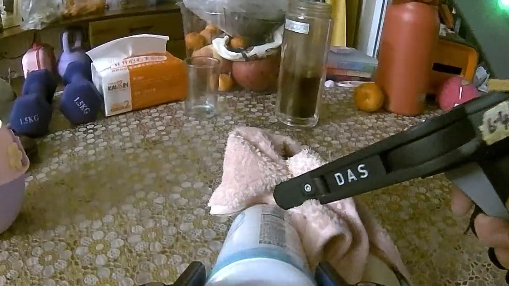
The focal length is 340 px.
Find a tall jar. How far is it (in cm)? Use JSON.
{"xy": [303, 62], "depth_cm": 43.2}
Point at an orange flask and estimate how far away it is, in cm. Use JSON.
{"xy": [407, 53], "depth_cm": 51.4}
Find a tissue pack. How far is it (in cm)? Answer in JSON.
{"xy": [137, 76], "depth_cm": 46.1}
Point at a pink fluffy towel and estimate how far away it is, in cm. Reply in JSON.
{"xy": [259, 171], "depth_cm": 23.1}
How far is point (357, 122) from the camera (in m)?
0.52
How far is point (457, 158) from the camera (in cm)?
12.1
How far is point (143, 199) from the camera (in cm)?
33.3
